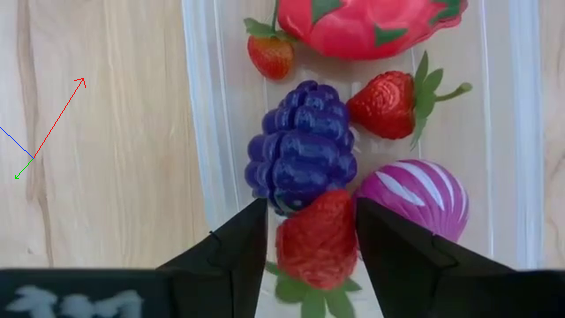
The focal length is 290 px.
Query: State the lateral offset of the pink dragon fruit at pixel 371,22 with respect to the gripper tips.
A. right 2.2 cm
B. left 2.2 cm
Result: A
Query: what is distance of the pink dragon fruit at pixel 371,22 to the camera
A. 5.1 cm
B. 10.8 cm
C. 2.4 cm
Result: B
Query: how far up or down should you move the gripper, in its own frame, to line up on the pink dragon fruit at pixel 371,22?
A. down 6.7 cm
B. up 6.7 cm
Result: B
